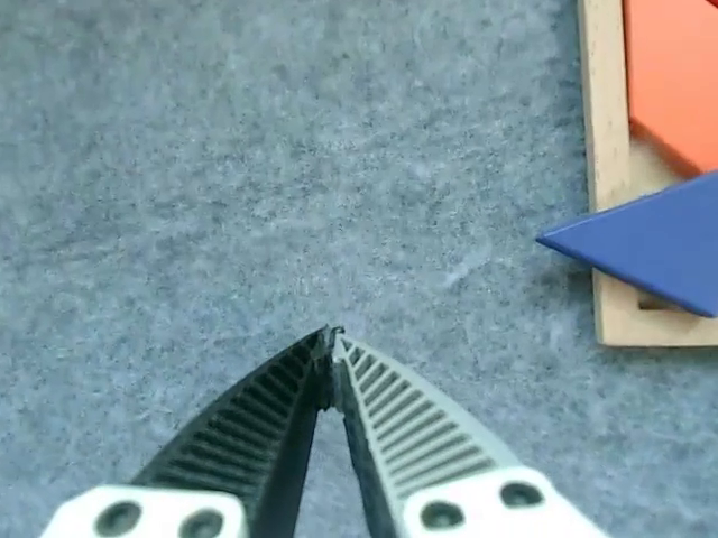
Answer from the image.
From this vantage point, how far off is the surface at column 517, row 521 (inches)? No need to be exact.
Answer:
~3 in.
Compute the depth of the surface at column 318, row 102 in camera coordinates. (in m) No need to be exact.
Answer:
~0.17 m.
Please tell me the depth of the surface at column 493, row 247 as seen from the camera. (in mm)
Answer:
~154 mm.
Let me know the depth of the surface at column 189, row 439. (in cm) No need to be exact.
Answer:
~9 cm.
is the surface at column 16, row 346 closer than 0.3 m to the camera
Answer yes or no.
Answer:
Yes.
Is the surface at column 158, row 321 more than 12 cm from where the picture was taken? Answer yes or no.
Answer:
Yes.
